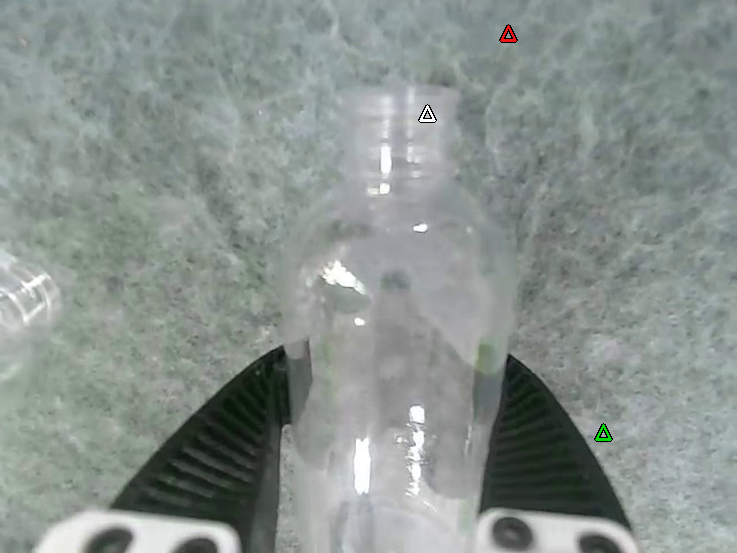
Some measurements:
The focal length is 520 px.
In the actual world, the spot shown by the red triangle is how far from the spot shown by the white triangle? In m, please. 0.021
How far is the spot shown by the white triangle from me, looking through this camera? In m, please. 0.106
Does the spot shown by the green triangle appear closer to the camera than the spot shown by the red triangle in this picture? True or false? False.
